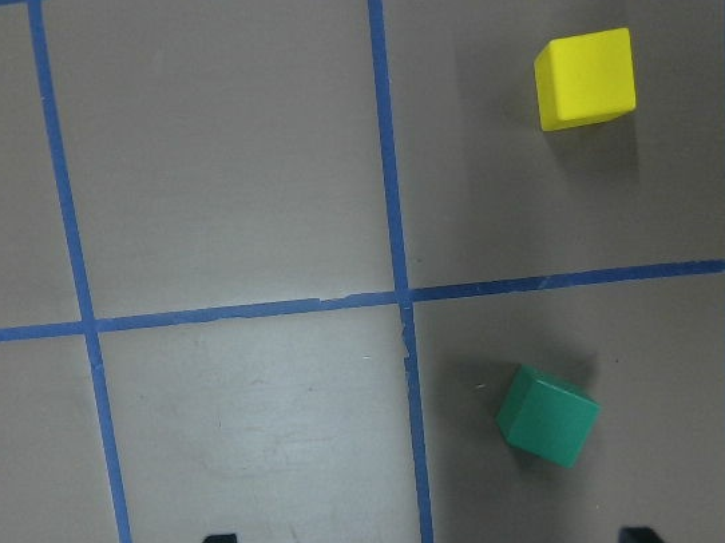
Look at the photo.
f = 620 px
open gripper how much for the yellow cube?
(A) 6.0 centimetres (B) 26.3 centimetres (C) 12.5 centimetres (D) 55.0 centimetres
(A) 6.0 centimetres
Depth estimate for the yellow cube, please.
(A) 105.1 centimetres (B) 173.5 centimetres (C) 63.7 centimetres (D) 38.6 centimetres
(D) 38.6 centimetres
